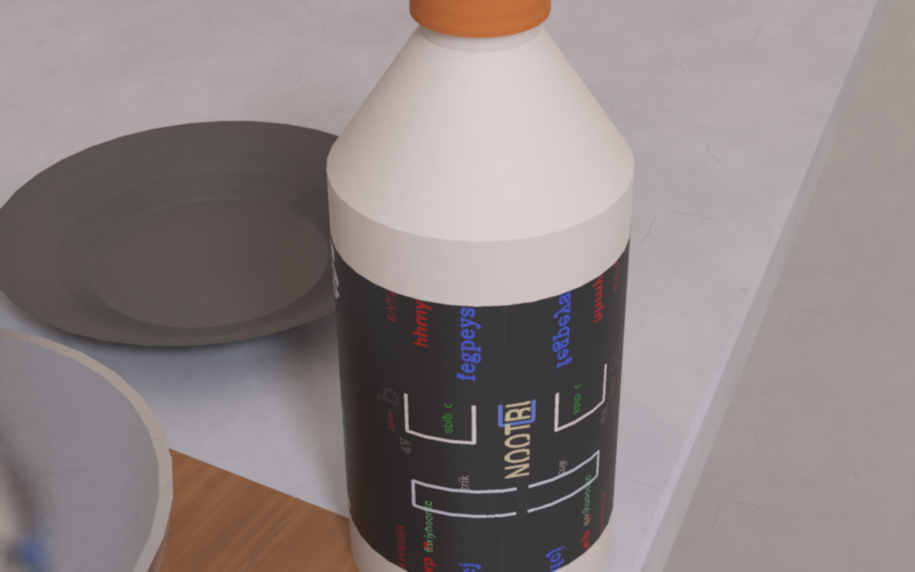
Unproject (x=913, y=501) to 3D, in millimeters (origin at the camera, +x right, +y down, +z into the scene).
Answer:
(404, 191, 1349)

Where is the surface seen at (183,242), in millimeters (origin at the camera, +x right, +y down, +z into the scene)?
(-94, -15, 521)

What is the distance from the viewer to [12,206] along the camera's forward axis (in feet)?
1.68

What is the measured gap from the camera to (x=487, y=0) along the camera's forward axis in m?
0.31

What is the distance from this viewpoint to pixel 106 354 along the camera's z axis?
0.47 meters

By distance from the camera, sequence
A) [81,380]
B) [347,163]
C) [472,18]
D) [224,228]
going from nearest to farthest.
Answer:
1. [472,18]
2. [347,163]
3. [81,380]
4. [224,228]

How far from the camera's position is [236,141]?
55.6 cm

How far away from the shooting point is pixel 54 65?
0.65 m

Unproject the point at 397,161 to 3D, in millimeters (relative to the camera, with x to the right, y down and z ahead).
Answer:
(-13, -26, 320)

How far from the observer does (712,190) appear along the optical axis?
55.5cm

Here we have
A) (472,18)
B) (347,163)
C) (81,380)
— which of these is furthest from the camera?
(81,380)

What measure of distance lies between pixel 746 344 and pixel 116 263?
8.37 inches

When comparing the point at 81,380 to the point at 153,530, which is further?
the point at 81,380

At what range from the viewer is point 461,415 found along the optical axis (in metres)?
0.34

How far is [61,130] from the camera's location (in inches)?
23.58

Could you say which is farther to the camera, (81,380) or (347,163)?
(81,380)

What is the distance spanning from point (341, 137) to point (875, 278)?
1.39m

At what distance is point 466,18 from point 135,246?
0.796 ft

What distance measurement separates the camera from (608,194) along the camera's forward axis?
32.6 centimetres

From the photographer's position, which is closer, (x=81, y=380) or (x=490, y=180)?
(x=490, y=180)

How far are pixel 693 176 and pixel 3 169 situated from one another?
258 mm

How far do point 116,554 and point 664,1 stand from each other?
1.394ft

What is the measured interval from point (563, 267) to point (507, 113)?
0.115 feet
